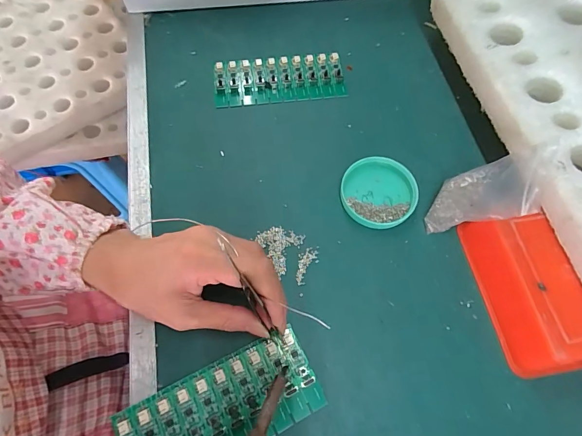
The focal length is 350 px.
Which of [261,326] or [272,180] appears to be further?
[272,180]

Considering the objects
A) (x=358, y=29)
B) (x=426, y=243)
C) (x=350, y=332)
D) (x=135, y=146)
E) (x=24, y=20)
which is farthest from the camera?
(x=24, y=20)

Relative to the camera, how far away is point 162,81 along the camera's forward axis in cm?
37.1

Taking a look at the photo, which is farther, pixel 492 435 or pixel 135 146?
pixel 135 146

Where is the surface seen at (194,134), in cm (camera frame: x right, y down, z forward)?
(-9.6, -8.4, 35.2)

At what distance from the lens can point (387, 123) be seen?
0.359 metres

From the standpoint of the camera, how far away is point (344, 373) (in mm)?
266

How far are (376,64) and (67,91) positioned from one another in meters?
0.501

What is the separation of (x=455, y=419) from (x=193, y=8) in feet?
1.584

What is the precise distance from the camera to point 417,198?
31.7 cm

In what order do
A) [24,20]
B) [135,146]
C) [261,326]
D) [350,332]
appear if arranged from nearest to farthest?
1. [261,326]
2. [350,332]
3. [135,146]
4. [24,20]

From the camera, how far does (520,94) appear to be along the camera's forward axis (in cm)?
29.1

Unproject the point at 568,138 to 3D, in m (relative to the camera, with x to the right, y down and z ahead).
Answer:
(0.212, -0.060, 0.270)

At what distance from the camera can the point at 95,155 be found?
1.966 ft

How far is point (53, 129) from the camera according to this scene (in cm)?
56.1

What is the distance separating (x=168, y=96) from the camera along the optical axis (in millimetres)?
368

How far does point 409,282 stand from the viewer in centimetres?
29.5

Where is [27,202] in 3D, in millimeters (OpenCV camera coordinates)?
(-187, -11, 250)

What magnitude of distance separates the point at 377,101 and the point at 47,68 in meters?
0.567

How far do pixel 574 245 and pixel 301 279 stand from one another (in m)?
0.198

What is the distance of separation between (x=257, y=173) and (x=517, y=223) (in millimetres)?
221

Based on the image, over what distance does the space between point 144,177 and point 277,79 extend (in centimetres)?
17.0

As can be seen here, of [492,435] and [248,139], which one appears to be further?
[248,139]
